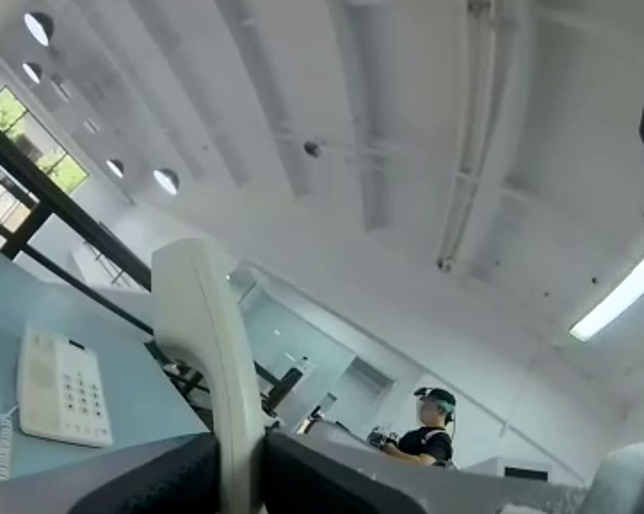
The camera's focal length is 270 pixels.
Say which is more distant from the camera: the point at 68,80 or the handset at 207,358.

the point at 68,80

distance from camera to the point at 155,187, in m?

about 6.281m

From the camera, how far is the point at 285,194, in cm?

about 525.7cm

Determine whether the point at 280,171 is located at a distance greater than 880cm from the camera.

no

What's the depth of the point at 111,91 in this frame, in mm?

about 4396mm

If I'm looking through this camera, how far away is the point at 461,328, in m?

about 3.427m

